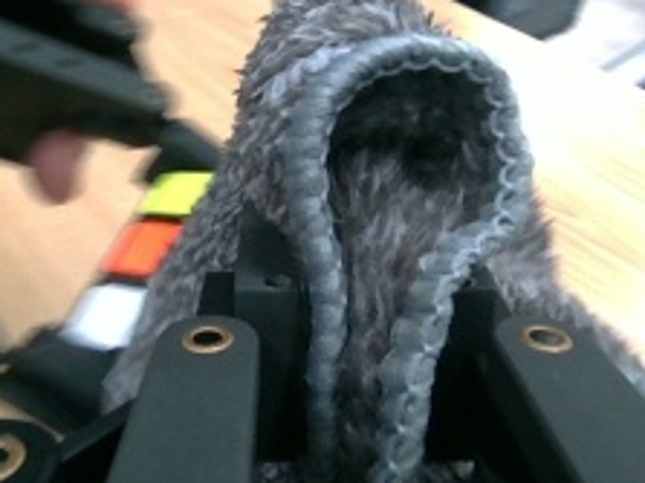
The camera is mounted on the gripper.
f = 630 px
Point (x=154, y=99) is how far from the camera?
~0.156 m
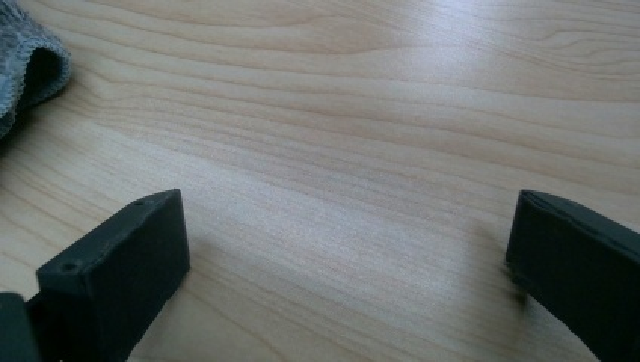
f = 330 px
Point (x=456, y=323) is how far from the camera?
~0.087 m
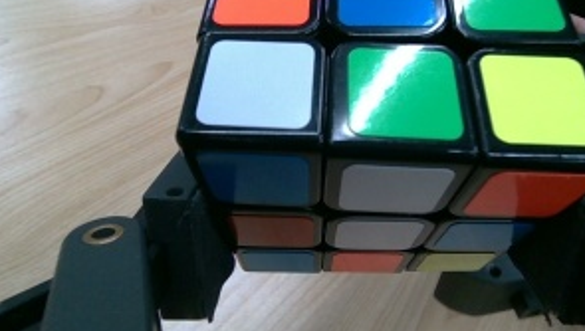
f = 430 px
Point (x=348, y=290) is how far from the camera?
~0.201 m
